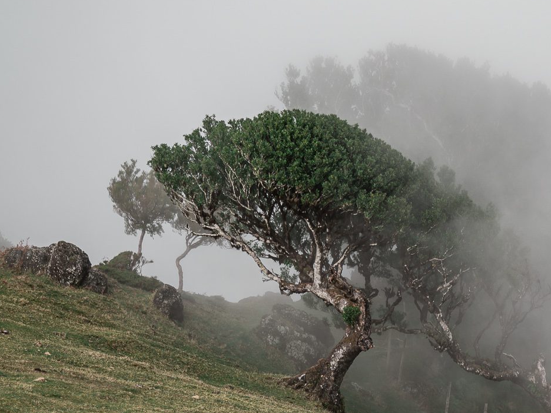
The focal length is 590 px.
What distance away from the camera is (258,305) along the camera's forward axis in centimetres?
6917

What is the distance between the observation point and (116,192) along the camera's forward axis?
60.8 metres

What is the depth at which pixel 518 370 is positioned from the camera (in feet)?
132

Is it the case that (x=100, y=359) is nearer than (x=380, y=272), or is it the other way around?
(x=100, y=359)

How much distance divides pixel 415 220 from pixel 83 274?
67.4 feet

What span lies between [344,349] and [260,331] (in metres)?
15.9

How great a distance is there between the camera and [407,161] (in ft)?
124

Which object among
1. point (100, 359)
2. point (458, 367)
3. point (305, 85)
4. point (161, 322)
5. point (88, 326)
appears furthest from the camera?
point (305, 85)

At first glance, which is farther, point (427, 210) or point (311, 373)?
point (427, 210)

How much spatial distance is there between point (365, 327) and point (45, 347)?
15.5 m

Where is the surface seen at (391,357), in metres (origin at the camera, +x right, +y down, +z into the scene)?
(11.23, 14.57, 56.19)

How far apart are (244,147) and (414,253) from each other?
1531cm

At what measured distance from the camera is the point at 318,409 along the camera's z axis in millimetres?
29341

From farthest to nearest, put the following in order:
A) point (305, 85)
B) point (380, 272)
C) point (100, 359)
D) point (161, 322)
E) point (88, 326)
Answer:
1. point (305, 85)
2. point (380, 272)
3. point (161, 322)
4. point (88, 326)
5. point (100, 359)

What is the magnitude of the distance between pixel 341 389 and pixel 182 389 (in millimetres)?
23223

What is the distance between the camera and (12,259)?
36.5m

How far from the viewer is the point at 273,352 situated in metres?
45.2

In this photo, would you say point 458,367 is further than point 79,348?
Yes

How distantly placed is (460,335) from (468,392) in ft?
20.9

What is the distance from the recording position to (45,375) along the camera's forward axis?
2154 cm

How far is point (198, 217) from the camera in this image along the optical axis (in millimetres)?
36663

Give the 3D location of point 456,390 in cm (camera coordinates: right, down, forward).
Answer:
(1676, 1708, 5310)

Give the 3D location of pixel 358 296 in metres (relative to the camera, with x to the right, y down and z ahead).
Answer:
(4.87, 5.18, 33.75)
